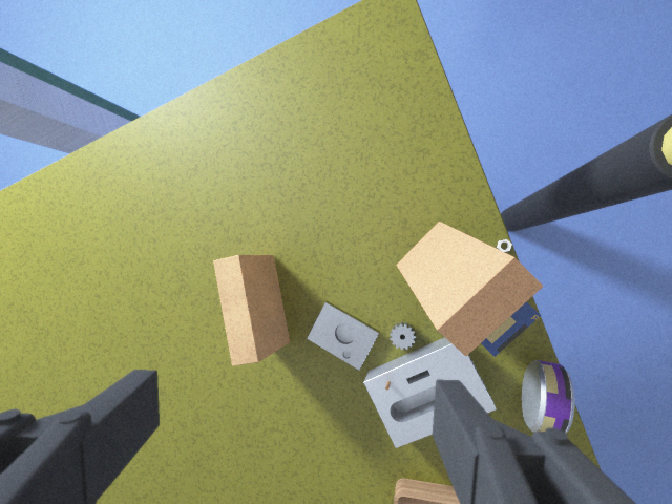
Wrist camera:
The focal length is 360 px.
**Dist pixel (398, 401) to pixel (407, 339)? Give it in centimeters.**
9.0

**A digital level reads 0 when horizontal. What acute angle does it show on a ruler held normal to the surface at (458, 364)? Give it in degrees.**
90

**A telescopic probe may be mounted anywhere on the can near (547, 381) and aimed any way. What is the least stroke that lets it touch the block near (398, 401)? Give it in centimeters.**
3.8

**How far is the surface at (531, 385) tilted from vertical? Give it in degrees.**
0

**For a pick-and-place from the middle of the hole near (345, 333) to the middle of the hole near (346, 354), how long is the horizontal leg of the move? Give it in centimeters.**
3.1

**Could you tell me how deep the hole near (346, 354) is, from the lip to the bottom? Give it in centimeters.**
0.6

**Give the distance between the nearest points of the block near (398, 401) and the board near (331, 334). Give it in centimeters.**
1.3

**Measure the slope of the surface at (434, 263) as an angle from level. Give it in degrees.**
72

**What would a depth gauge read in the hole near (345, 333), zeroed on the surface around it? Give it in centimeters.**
1.1

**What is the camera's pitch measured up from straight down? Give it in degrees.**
14

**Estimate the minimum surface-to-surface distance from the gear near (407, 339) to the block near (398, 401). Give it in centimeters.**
1.0

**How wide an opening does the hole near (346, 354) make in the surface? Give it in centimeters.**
1.2

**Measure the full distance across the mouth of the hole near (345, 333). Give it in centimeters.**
3.2

